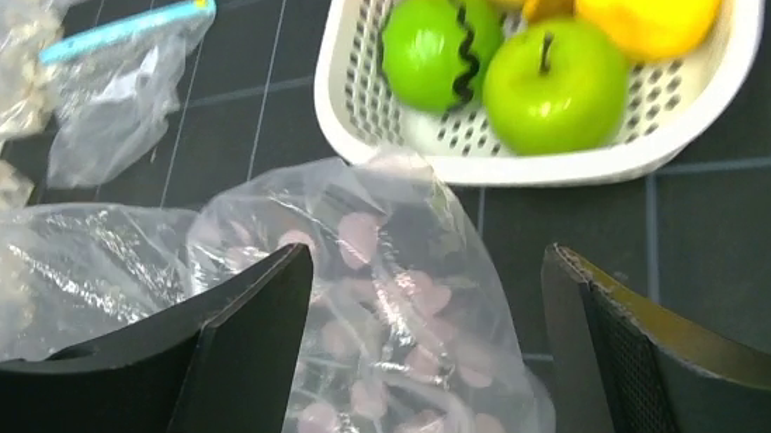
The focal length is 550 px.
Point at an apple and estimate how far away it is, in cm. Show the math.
Location: (555, 83)
Opposite edges: (483, 85), (627, 85)
Span in pixels = 627 - 483 = 144 px
Physical span ≈ 7.4 cm
Distance from the camera = focal length · physical span / span in pixels = 550 · 7.4 / 144 = 28.3 cm
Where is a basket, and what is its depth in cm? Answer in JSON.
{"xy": [643, 142], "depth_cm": 23.6}
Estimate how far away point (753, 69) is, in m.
0.31
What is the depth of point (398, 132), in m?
0.38
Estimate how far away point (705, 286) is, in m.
0.29
